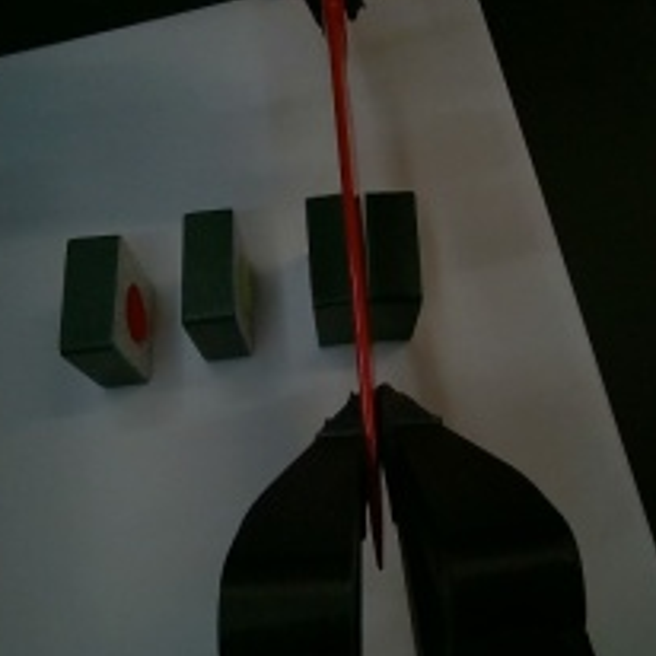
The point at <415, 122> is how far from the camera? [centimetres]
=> Maybe 20.9 cm.
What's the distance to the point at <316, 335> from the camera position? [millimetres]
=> 175 mm from the camera.
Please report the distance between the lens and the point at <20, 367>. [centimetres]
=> 19.1 cm.
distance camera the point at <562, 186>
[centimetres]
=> About 19.5 cm from the camera.
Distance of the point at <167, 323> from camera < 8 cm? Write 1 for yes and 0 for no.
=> 0
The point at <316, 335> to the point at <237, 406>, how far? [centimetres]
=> Straight line: 3.5 cm.
